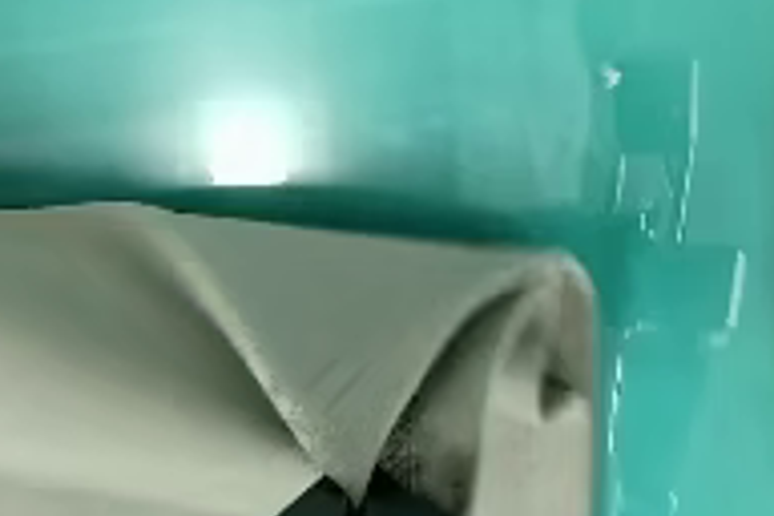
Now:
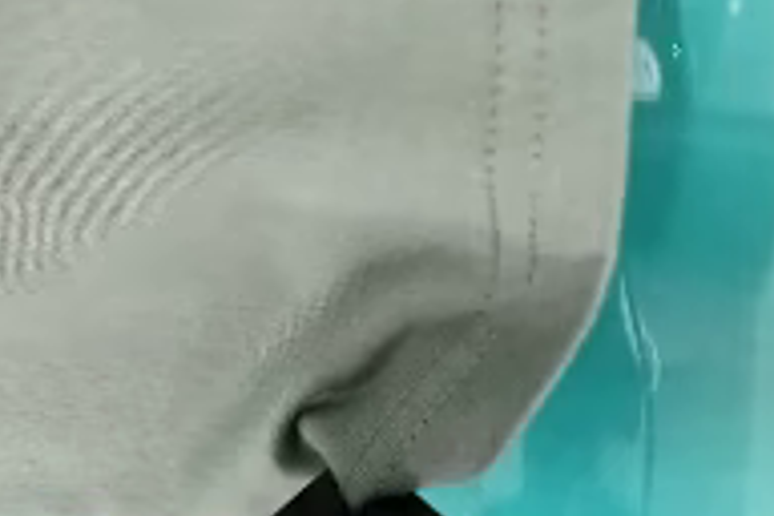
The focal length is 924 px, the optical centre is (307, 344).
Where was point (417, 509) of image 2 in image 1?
on the gripper
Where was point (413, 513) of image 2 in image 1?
on the gripper
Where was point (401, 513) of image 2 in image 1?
on the gripper
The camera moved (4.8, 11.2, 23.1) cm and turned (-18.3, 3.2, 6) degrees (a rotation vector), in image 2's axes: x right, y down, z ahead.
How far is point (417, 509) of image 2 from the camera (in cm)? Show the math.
In image 1: it moves with the camera, so can't triangulate
Depth: about 14.1 cm
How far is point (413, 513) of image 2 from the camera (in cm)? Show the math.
In image 1: it moves with the camera, so can't triangulate
Depth: about 14.0 cm
